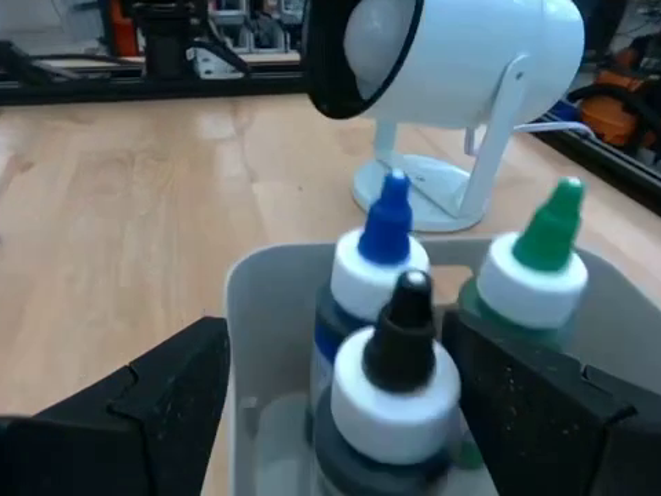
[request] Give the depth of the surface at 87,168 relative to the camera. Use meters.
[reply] About 0.360 meters.
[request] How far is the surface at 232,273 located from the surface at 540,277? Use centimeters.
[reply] About 9.3 centimeters.
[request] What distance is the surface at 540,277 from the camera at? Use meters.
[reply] About 0.130 meters.
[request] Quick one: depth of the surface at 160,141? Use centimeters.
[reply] About 41.2 centimeters.
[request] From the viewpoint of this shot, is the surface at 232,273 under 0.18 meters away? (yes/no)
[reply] Yes.
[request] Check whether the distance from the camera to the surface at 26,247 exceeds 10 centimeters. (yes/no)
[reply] Yes.
